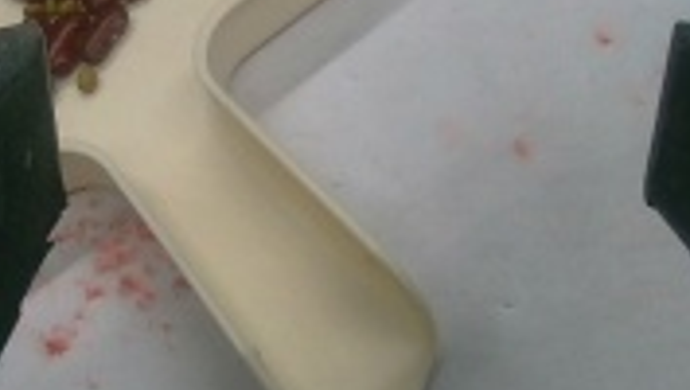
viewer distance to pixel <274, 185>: 16.4cm
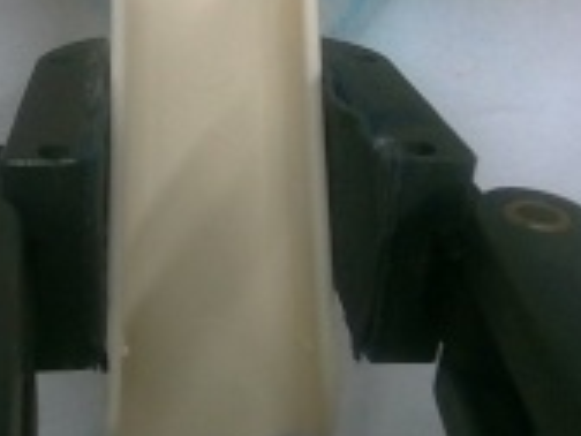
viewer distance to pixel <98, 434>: 9.8cm
